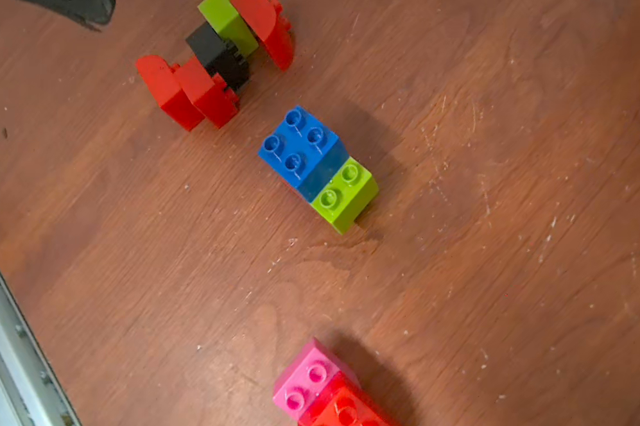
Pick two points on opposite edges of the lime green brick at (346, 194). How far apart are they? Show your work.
True size ~ 3.1 cm
Edge pixels: (327, 219), (367, 170)
Apparent size = sqrt((367 - 327)**2 + (219 - 170)**2) = 63 px
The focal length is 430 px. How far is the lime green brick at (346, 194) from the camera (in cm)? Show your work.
Depth = focal length * true size / apparent size = 430 * 3.1 / 63 = 21.2 cm
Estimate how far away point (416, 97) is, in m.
0.262
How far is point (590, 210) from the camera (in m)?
0.220
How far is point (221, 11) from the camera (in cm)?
28.9
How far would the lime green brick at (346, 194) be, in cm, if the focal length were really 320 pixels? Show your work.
Depth = focal length * true size / apparent size = 320 * 3.1 / 63 = 15.7 cm
